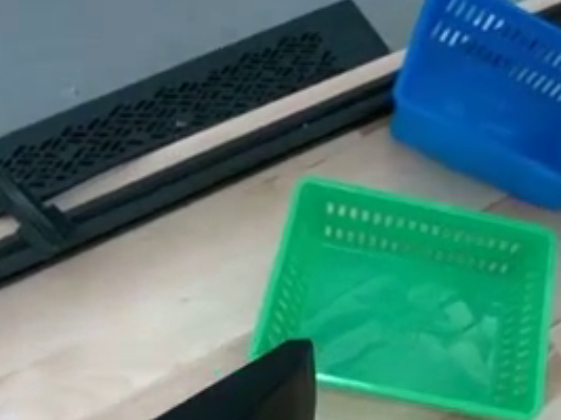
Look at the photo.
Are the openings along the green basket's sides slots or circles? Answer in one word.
Slots
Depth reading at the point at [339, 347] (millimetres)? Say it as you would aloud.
Four hundred twelve millimetres.
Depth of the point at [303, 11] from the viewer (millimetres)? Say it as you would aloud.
One thousand six hundred sixty-three millimetres.
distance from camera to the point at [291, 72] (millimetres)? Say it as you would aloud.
Eight hundred twelve millimetres.
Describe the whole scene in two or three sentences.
A green plastic basket sits on a pale wood-look surface, with part of a blue plastic basket at the upper right. A black strip with a cut-out pattern and a light wooden strip run diagonally across the upper left. A dark gripper part shows at the bottom edge.
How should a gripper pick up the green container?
Grip it gently by its rim and keep it level as it is lifted.
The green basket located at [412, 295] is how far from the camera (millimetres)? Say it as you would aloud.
Four hundred twenty-six millimetres.
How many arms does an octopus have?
An octopus has eight arms.
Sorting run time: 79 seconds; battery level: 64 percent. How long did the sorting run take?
The sorting run took 79 seconds.
